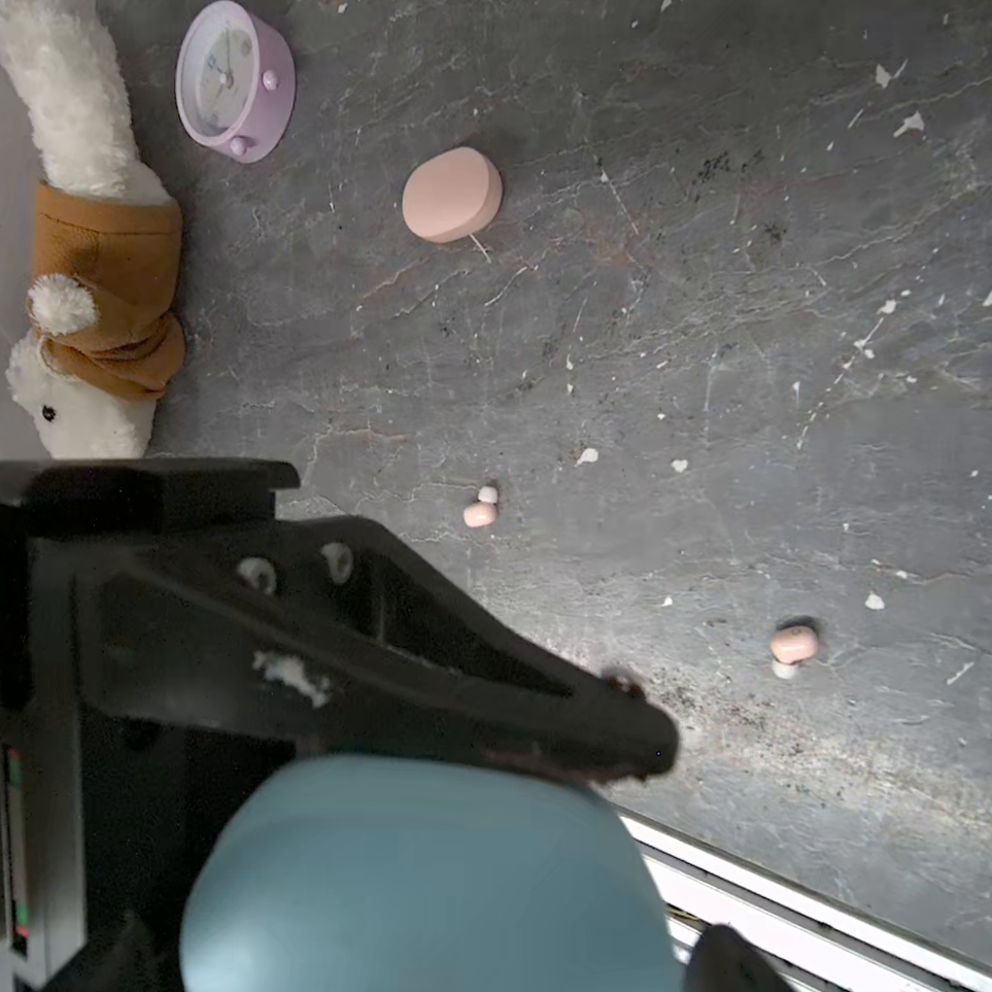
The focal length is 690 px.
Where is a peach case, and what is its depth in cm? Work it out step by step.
Position in the image: (450, 196)
Edge pixels: (404, 220), (499, 173)
Span in pixels = √((499 - 404)² + (220 - 173)²) = 106 px
Real span ≈ 6.2 cm
Distance = focal length · real span / span in pixels = 690 · 6.2 / 106 = 40.4 cm
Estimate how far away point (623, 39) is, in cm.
36.6
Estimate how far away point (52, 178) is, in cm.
47.2
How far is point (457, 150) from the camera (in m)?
0.400
